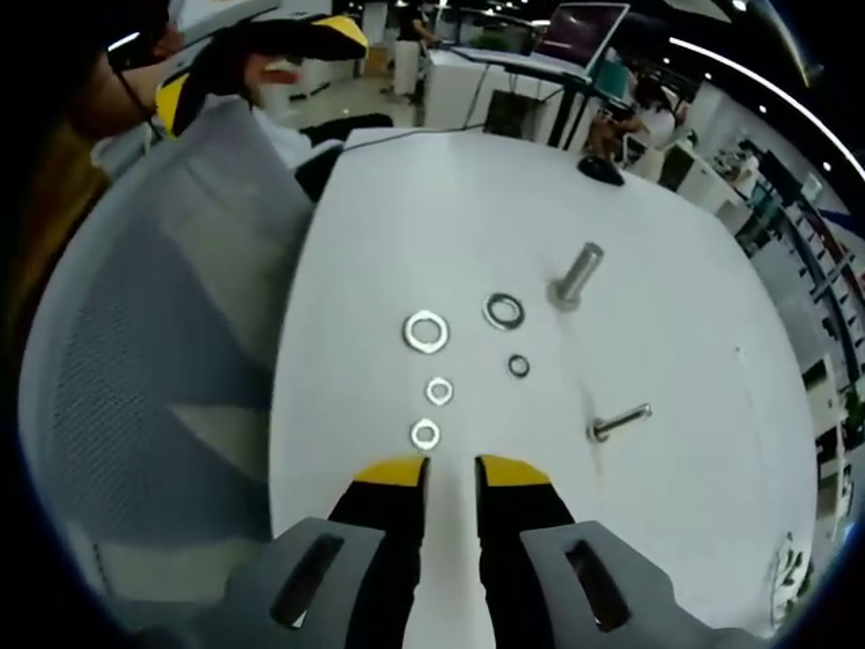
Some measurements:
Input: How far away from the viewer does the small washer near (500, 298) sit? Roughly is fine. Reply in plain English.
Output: Close to 238 mm.
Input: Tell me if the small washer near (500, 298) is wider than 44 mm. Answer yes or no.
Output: no
